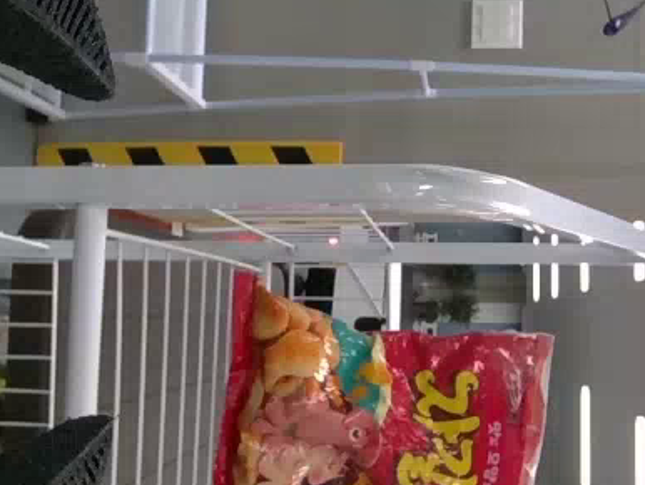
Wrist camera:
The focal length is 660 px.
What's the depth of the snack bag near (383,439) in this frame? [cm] Maybe 42cm.
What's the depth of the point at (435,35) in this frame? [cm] Maybe 161cm.
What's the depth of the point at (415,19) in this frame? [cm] Maybe 163cm.
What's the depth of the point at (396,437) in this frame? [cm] Maybe 42cm.
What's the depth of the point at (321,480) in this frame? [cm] Maybe 41cm.
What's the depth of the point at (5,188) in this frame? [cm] Maybe 26cm.
